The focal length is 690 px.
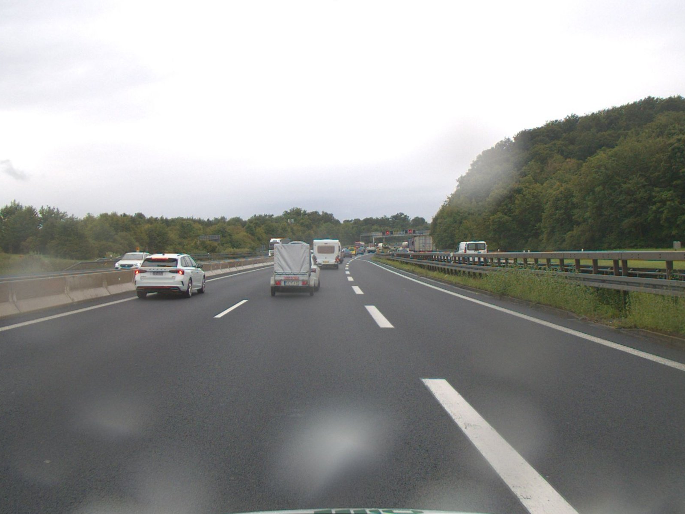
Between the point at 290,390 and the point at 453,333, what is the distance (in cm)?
616

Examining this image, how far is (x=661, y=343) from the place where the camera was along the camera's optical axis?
13008 mm

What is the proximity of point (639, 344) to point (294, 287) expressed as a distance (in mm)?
14446

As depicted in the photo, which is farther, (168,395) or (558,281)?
(558,281)

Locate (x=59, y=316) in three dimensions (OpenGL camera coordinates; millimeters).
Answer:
(-6832, -1380, -16618)

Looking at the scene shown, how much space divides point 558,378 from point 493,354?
2256 millimetres

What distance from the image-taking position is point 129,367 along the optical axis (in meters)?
9.22

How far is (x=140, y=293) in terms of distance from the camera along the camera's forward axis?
2235 centimetres

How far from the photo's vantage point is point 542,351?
35.7ft

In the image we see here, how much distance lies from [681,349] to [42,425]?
10551mm

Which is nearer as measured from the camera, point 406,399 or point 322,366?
point 406,399

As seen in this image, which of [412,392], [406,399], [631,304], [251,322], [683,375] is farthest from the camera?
[631,304]

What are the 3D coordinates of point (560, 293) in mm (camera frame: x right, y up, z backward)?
(5918, -949, -18856)

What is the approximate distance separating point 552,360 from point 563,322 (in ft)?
19.1

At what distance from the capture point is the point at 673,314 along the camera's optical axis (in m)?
12.9

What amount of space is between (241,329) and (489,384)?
6878 millimetres

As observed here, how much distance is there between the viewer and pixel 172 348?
11039 mm

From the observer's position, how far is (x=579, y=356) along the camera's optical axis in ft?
34.6

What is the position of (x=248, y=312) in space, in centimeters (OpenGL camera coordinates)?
(-239, -136, -1763)

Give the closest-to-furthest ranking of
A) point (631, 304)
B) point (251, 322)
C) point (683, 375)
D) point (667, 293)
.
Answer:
1. point (683, 375)
2. point (667, 293)
3. point (251, 322)
4. point (631, 304)

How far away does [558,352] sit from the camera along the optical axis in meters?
11.0

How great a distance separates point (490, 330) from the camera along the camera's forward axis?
544 inches

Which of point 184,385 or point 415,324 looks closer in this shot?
point 184,385
